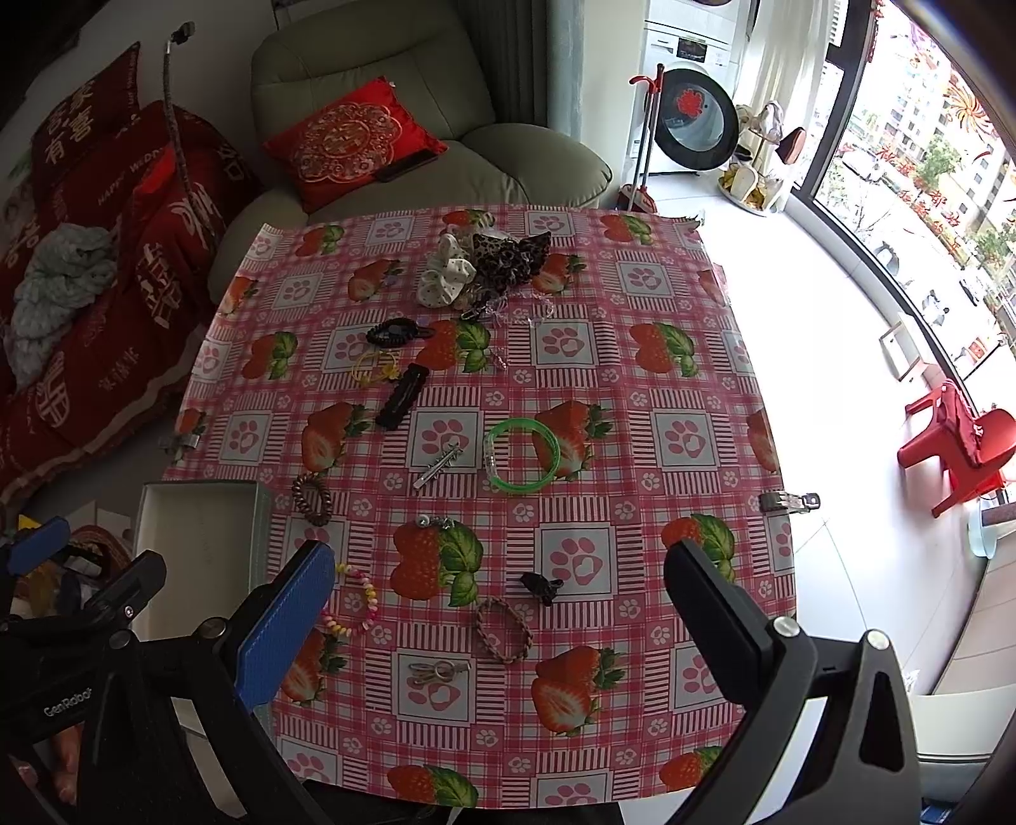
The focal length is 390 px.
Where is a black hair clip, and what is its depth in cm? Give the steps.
Pixel: (389, 333)
Endpoints: (368, 341), (419, 325)
Size in pixels = √((419 − 368)² + (341 − 325)²) = 53 px
True size ≈ 6.4 cm
Depth = focal length × true size / size in pixels = 390 × 6.4 / 53 = 47.1 cm
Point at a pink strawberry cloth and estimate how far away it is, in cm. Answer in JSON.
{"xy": [636, 370], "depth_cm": 42.2}
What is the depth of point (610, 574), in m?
0.331
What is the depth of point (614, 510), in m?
0.355
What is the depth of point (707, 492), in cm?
35.8
